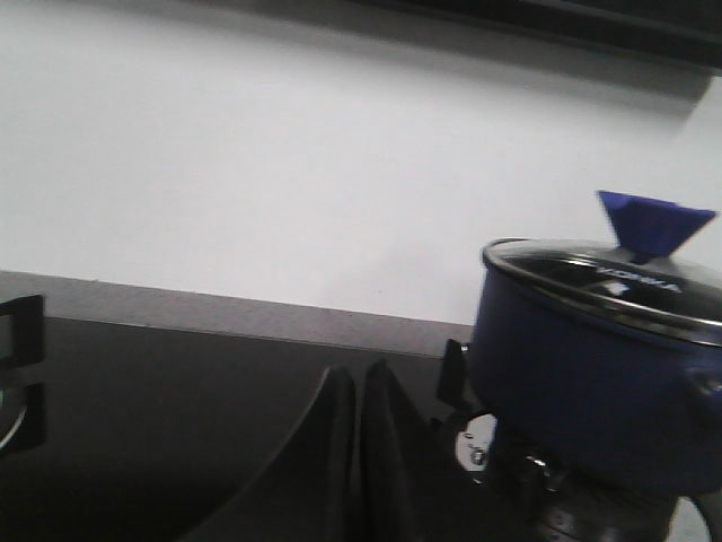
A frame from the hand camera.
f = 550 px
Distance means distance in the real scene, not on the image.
A straight line from pixel 692,67 to pixel 380,202 would be 0.310 metres long.
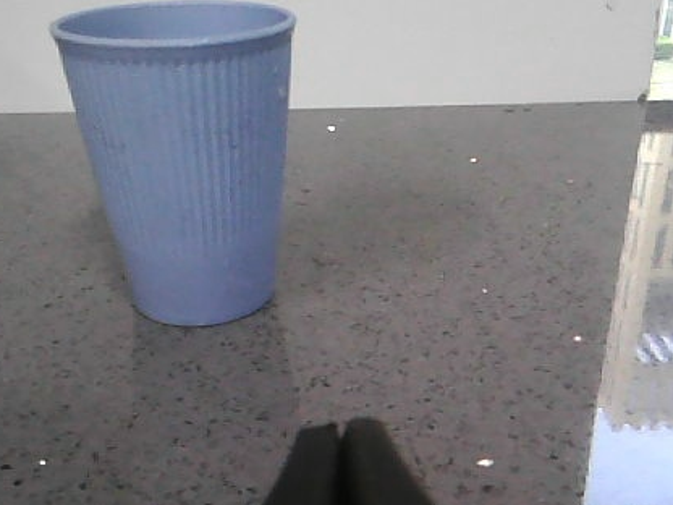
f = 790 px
A straight line from pixel 10,138 to pixel 126,115 would be 0.296 metres long.
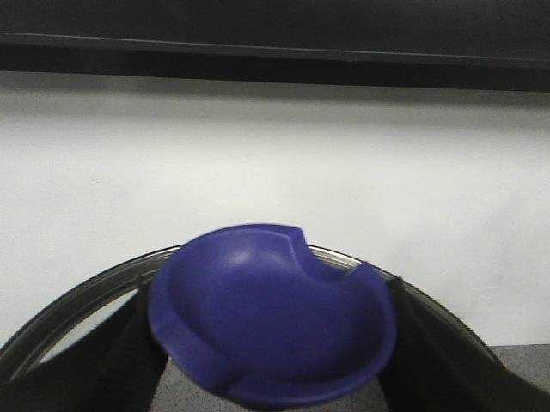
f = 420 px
A straight line from pixel 448,265 to pixel 497,95 would be 0.171 metres long.
